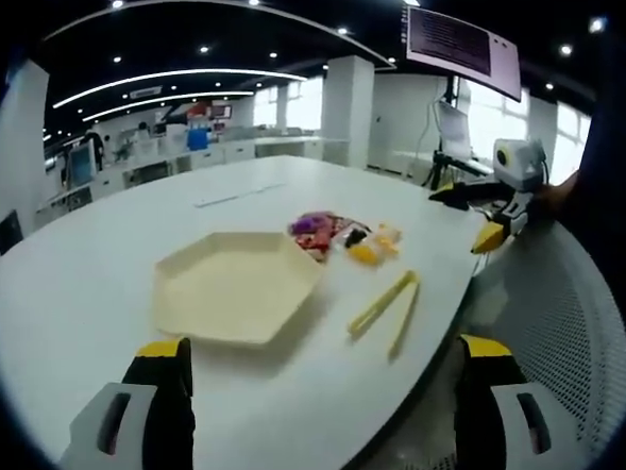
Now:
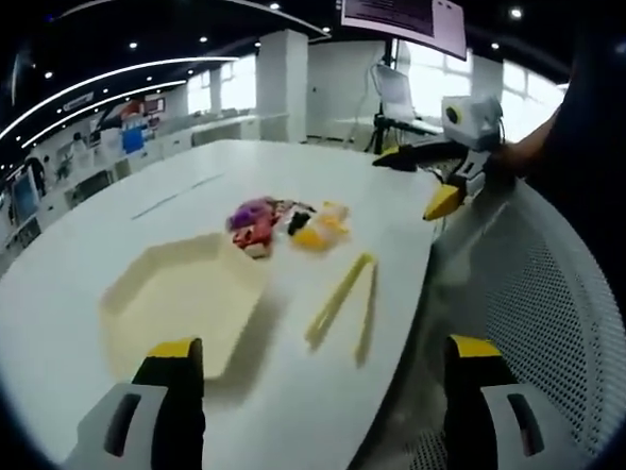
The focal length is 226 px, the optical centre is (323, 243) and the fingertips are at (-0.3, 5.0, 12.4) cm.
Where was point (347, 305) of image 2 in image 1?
[388, 313]
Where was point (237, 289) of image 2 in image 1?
[293, 281]
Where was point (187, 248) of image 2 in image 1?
[250, 239]
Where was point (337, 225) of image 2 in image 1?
[390, 246]
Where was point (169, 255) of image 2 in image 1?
[232, 242]
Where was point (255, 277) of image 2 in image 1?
[312, 271]
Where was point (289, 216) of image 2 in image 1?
[347, 231]
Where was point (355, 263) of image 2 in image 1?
[401, 278]
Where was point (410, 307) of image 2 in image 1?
[444, 325]
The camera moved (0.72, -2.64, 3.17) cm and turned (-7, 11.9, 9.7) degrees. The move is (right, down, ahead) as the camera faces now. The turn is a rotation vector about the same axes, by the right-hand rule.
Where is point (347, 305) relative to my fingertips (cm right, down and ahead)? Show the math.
Match in image 1: (388, 313)
Lens distortion: small
Corrected for the turn = (388, 313) rotated by (7, -11.9, -9.7) degrees = (346, 274)
Shift in y = 274 - 305 = -31 px
Pixels from centre = 274 - 243 = 31 px
Depth = (focal length · move down - pixels from centre · move ahead) / shift = (226 · (-2.64) - 31 · 3.17) / (-31) = (-596.64 - 98.27) / (-31) = -694.91 / (-31) = 22.4 cm
Right of the camera ≈ 2.5 cm
Down from the camera ≈ 6.4 cm
From the fingertips = (right, down, depth) - fingertips = (2.5, 6.4, 22.4) - (-0.3, 5.0, 12.4) = (2.8, 1.4, 10.0) cm
Would closing now pinch that exact spot? no
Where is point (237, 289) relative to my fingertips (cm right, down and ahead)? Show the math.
Match in image 1: (293, 281)
Lens distortion: too large to triangulate
Estimated depth ≈ 23.9 cm
Right of the camera ≈ -9.7 cm
Down from the camera ≈ 5.2 cm
From the fingertips = (right, down, depth) - fingertips = (-9.7, 5.2, 23.9) - (-0.3, 5.0, 12.4) = (-9.4, 0.2, 11.5) cm
Would closing now pinch that exact spot? no
